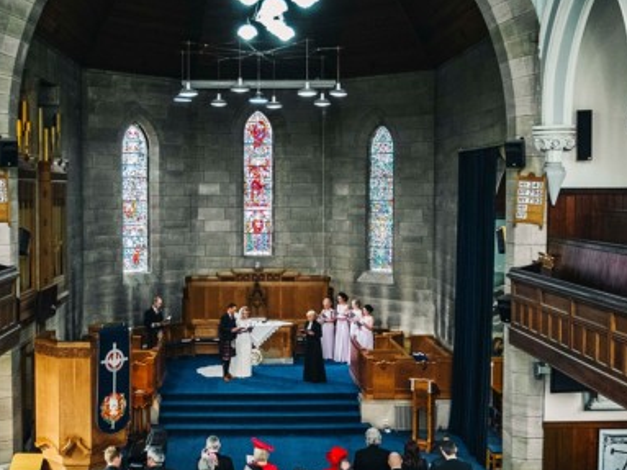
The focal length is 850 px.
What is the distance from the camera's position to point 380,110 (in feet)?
63.9

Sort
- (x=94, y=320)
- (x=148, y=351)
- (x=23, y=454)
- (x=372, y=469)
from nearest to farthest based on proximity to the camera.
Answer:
1. (x=372, y=469)
2. (x=23, y=454)
3. (x=148, y=351)
4. (x=94, y=320)

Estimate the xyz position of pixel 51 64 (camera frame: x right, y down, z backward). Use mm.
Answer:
(-4801, -3119, -15329)

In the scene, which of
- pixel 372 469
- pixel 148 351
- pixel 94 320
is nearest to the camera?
pixel 372 469

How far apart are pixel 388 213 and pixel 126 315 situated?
255 inches

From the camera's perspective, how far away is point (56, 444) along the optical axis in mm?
11676

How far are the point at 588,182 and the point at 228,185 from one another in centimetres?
1005

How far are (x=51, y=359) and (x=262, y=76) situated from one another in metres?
10.5

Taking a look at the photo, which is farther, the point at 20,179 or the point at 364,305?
the point at 364,305

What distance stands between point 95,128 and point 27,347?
709 centimetres

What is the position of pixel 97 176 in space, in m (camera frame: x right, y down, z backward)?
(-4.78, -1.30, -18.52)

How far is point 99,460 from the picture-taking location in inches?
465

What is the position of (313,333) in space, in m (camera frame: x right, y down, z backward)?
(-0.01, 1.88, -16.27)

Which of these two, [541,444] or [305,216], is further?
[305,216]

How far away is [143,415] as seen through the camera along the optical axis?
561 inches

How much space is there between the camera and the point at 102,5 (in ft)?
54.3

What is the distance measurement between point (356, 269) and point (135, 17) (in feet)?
24.8

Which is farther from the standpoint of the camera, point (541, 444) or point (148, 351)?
point (148, 351)

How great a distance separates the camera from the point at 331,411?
1538 centimetres

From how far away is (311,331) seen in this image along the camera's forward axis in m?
16.3

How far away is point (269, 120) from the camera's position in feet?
67.3

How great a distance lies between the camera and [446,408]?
51.8ft

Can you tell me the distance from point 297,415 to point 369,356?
65.5 inches
